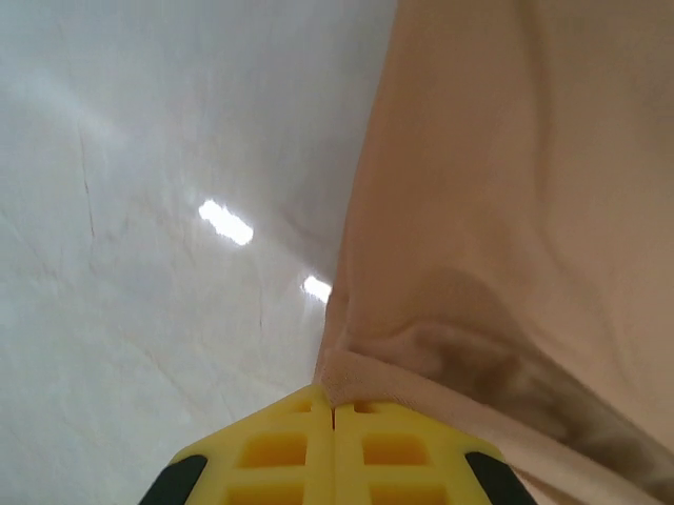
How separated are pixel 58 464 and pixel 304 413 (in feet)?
0.500

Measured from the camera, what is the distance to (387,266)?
0.100 metres

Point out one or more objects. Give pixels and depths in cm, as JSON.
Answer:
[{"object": "pale worktop", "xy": [138, 210], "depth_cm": 11.3}, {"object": "tan-brown t-shirt", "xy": [506, 190], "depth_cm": 9.2}]

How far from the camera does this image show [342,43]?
8.9 cm

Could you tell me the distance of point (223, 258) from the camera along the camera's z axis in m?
0.115

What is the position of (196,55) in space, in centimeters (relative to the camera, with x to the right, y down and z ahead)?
(-3.1, -4.6, 9.4)

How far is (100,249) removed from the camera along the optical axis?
12.0 cm

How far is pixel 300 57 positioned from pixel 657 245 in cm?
9.1

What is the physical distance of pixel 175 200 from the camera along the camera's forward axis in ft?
0.361

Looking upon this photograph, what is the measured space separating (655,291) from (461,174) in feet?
0.180

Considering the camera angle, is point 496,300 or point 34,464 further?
point 34,464

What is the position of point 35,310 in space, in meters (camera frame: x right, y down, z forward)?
(-0.097, 0.019, 0.135)

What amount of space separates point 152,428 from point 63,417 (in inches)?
1.44

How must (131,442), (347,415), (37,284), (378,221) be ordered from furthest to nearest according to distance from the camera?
(131,442) > (37,284) > (378,221) > (347,415)

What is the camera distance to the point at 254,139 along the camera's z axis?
10.0cm

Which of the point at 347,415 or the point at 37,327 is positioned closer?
the point at 347,415

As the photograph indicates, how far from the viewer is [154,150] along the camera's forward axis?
105mm

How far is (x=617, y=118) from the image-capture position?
85 mm
